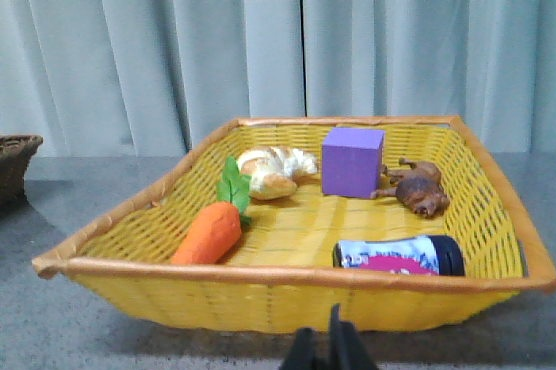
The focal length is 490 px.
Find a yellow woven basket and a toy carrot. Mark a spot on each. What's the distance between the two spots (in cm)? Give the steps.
Yellow woven basket: pixel (276, 285), depth ~ 26.5 cm
Toy carrot: pixel (214, 232), depth ~ 39.7 cm
Offset across the image ~ 6.7 cm
Depth offset = 39.7 - 26.5 = 13.2 cm
Total distance = sqrt(offset across the image**2 + depth offset**2) = sqrt(6.7**2 + 13.2**2) = 14.8 cm
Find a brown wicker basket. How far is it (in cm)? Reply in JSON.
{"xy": [18, 149], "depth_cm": 57.0}
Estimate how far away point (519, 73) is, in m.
0.696
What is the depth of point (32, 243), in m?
0.483
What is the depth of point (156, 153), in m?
0.803
